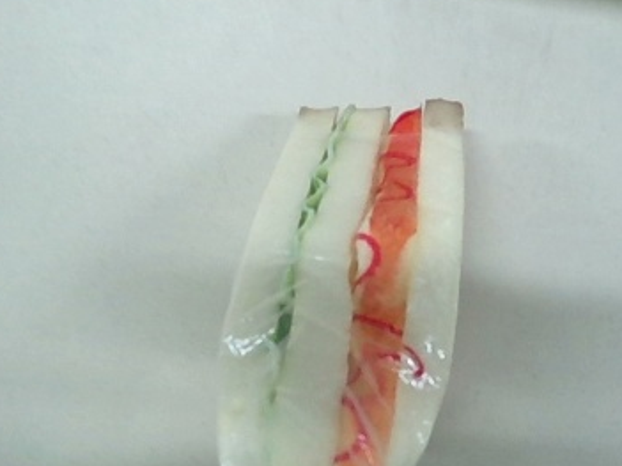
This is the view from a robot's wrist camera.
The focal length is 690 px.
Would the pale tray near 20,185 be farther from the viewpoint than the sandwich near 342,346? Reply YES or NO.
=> YES.
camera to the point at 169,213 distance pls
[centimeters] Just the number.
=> 22.6
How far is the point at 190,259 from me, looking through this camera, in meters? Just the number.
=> 0.227
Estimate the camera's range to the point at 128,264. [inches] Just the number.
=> 9.0
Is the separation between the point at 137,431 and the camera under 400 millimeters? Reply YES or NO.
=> YES.
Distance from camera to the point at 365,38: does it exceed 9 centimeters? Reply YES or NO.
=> YES.
